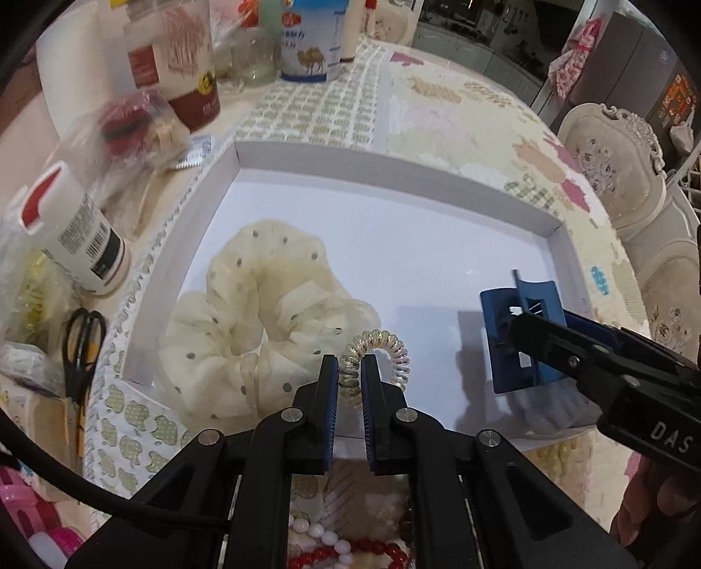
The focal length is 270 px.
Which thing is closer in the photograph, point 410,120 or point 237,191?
point 237,191

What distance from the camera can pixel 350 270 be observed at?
185mm

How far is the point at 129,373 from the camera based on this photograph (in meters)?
0.11

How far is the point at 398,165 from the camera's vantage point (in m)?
0.21

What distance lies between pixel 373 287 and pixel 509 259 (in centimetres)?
13.6

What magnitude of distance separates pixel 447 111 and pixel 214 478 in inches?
19.04

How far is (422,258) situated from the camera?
198 millimetres

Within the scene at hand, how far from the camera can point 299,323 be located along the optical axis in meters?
0.13

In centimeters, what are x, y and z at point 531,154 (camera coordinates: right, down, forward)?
(30.3, -23.4, 33.1)

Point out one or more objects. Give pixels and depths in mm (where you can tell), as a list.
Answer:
- spiral hair tie (350, 370)
- white tray (394, 168): 209 mm

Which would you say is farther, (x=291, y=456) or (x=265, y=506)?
(x=291, y=456)

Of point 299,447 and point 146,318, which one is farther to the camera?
point 146,318

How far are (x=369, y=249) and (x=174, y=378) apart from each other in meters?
0.15

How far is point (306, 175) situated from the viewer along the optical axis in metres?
0.22

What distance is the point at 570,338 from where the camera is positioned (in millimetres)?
84

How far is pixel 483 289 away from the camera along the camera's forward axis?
0.640 ft

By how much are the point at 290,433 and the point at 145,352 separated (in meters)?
0.12

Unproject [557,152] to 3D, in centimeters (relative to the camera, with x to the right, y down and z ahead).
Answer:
(42.7, -29.1, 37.5)
